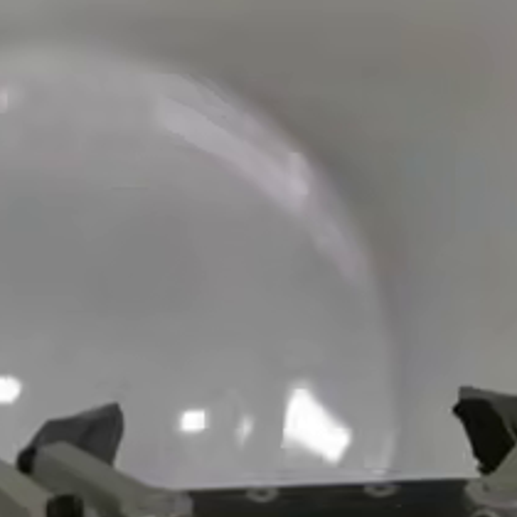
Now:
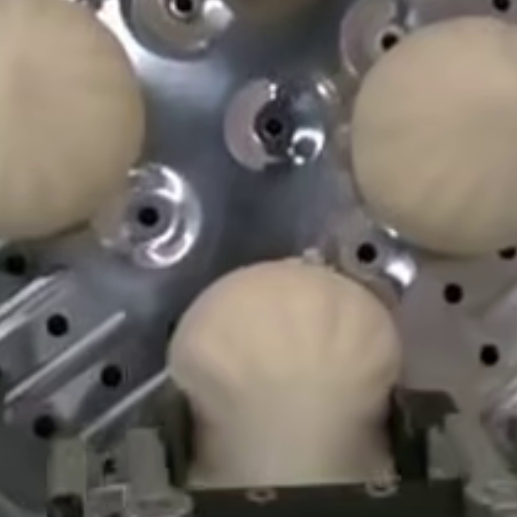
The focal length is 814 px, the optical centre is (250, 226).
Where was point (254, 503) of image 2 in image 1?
on the gripper
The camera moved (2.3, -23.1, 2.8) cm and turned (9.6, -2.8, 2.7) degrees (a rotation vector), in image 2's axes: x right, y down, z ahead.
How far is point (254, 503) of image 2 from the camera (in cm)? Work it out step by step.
Match in image 1: it moves with the camera, so can't triangulate
Depth by eye ≈ 16.0 cm
